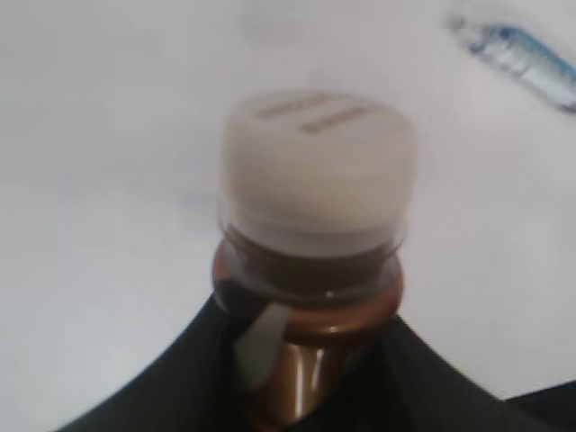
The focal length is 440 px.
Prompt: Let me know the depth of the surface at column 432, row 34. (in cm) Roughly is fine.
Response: 16 cm

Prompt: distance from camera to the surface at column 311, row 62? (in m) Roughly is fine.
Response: 0.16 m

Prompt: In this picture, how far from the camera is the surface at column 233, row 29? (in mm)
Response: 157 mm

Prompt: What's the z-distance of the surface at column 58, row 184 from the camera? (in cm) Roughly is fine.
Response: 18 cm

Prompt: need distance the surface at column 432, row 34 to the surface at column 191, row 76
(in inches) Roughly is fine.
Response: 4 in

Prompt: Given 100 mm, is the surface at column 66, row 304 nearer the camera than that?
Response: no

